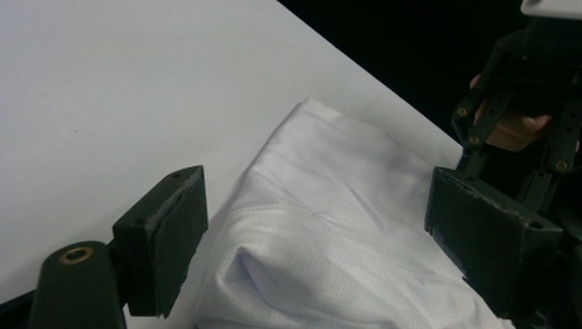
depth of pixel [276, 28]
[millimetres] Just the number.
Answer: 387
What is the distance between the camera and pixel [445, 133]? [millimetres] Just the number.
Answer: 444
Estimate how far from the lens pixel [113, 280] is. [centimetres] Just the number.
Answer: 5.2
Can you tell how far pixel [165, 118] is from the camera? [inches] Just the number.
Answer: 7.5
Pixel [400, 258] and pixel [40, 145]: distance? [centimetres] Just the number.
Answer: 22.3
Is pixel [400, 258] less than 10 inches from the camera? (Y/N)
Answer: Y
